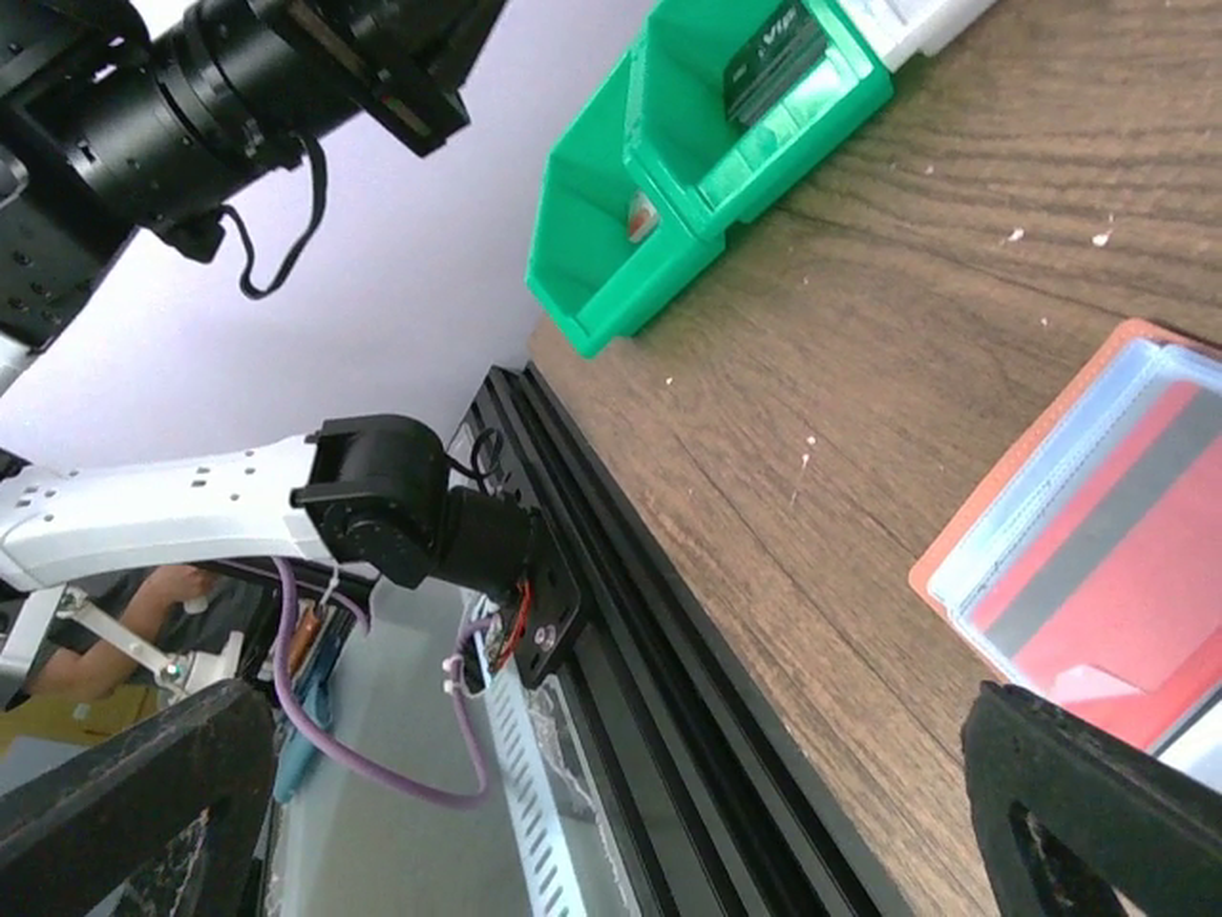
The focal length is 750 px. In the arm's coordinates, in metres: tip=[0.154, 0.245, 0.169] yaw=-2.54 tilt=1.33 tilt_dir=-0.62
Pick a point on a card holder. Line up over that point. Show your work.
Card holder: at (1117, 545)
Spot straight below the gripper: (1196, 892)
Offset right in the picture ≈ 0.024 m (as if seen from straight overhead; perspective puts the point's pixel left of the landing spot)
Offset up in the picture ≈ 0.073 m
Picture right, in the arm's axes = (cos(yaw), sin(yaw)) = (cos(-2.54), sin(-2.54)) = (-0.824, -0.566)
Picture up, in the arm's axes = (-sin(yaw), cos(yaw)) = (0.566, -0.824)
Move = offset right × picture right + offset up × picture up = 0.024 × (-0.824, -0.566) + 0.073 × (0.566, -0.824) = (0.022, -0.074) m
Target = tip + move = (0.154, 0.245) + (0.022, -0.074) = (0.176, 0.171) m
Distance to move = √(0.022² + (-0.074)²) = 0.077 m
Lined up to begin with (within 0.02 m)? 0.077 ≥ 0.02, so no
